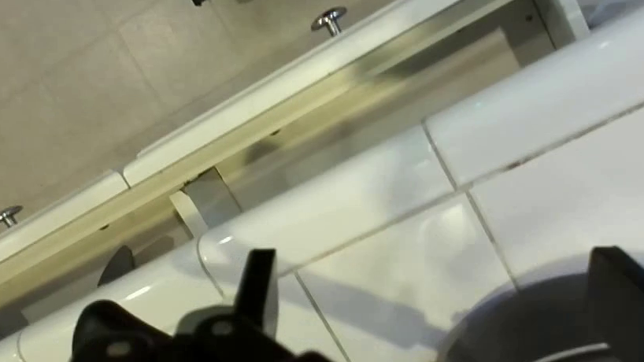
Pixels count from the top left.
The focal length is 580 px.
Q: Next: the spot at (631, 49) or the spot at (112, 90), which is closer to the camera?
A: The spot at (631, 49) is nearer.
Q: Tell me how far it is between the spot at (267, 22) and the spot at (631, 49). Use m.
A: Straight line: 1.06 metres.
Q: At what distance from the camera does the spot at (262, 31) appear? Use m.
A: It's roughly 1.27 metres from the lens.
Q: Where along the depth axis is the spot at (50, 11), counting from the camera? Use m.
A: About 1.36 metres.
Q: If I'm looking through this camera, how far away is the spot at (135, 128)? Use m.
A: That's 1.39 metres.
